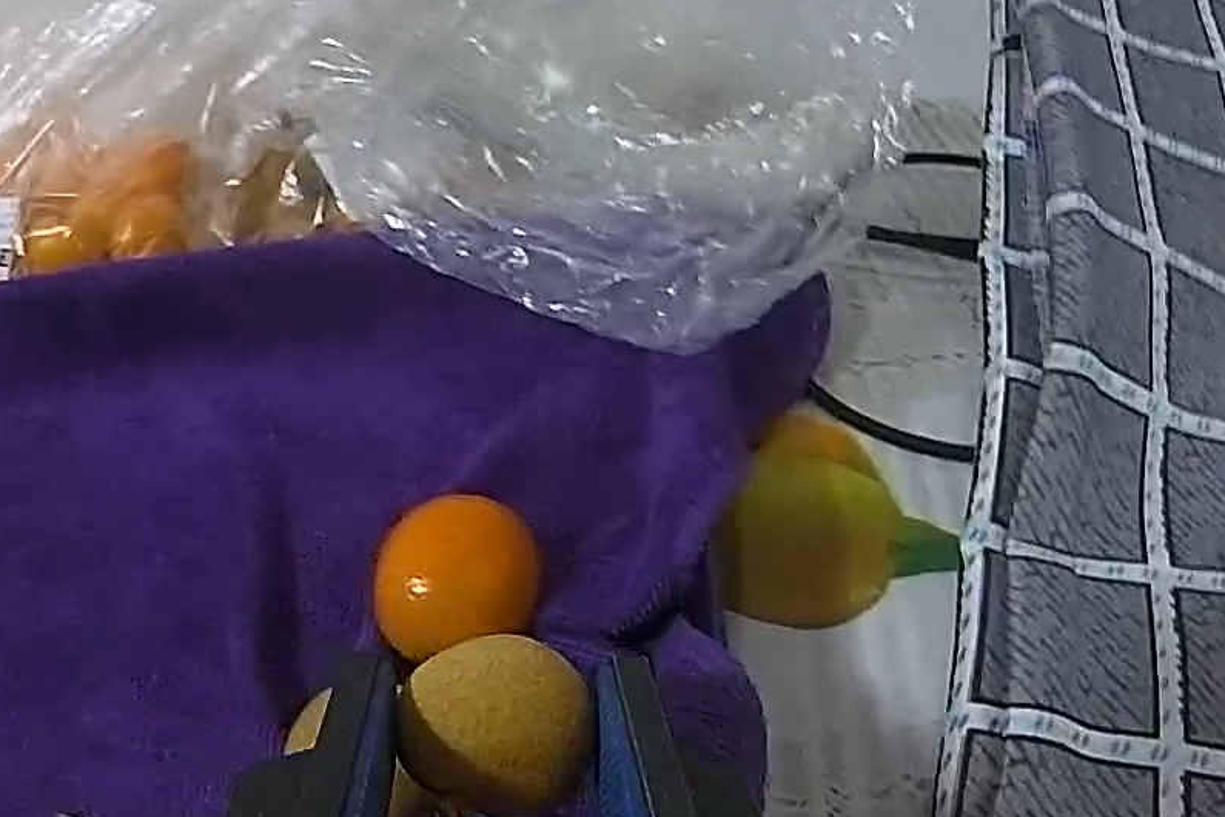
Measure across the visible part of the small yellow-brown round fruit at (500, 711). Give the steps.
Physical size ≈ 2.3 cm
Edge pixels: (470, 807), (524, 637)
Apparent size = √((524 - 470)² + (807 - 637)²) = 178 px
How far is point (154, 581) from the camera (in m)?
0.212
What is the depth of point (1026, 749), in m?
0.127
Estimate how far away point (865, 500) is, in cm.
20.7
